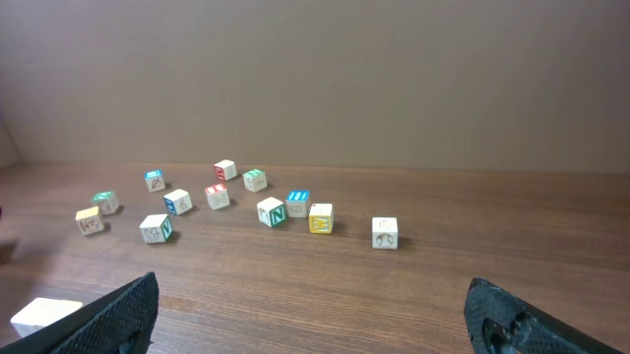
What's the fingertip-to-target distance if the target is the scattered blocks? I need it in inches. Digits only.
14.7
